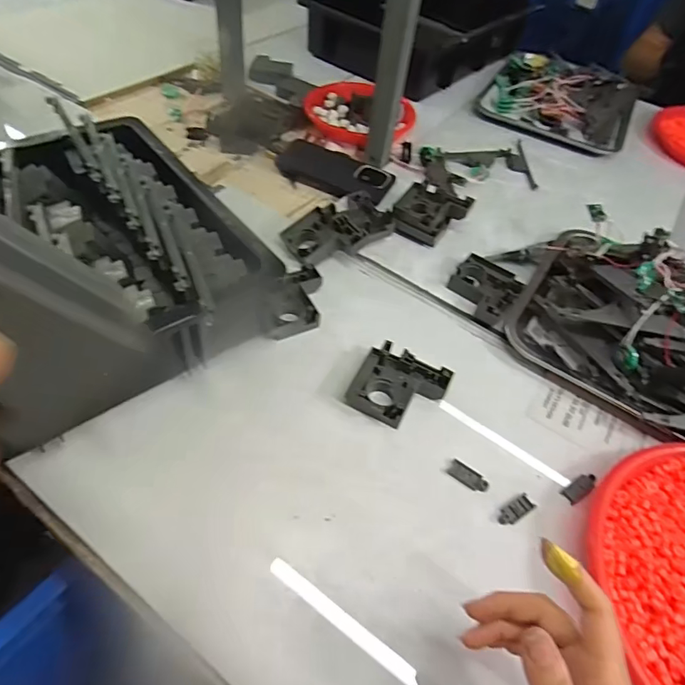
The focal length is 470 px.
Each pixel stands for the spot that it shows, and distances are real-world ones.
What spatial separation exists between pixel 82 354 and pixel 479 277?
0.458m

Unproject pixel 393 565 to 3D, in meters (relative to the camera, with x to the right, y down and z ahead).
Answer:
(0.039, 0.172, 0.360)

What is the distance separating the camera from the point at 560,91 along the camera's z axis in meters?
0.894

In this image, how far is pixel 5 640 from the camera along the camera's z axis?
0.384 metres

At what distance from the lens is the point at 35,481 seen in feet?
1.198

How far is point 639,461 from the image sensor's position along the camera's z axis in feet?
1.331

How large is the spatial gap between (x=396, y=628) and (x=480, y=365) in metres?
0.252

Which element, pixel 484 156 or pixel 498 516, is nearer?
pixel 498 516

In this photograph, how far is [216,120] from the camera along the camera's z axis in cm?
73.6

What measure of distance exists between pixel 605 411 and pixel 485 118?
0.629 meters

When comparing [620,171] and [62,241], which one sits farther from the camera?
[620,171]

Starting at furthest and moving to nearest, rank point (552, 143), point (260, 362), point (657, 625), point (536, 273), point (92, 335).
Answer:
point (552, 143) > point (536, 273) > point (260, 362) > point (657, 625) > point (92, 335)

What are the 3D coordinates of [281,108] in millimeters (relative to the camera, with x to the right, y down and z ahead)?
(-99, -382, 761)

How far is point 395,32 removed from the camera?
571 millimetres

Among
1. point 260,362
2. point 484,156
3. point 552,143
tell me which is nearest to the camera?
point 260,362

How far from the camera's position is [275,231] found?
1.924ft

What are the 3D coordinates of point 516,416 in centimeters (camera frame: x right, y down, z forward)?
(16.9, 7.2, 45.5)

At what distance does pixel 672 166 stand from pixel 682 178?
31 millimetres

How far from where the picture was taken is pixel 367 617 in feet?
1.120

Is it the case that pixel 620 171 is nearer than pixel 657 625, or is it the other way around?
pixel 657 625

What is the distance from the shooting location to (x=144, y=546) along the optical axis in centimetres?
35.3

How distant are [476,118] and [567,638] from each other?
2.756 ft

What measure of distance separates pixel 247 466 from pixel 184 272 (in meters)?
0.166
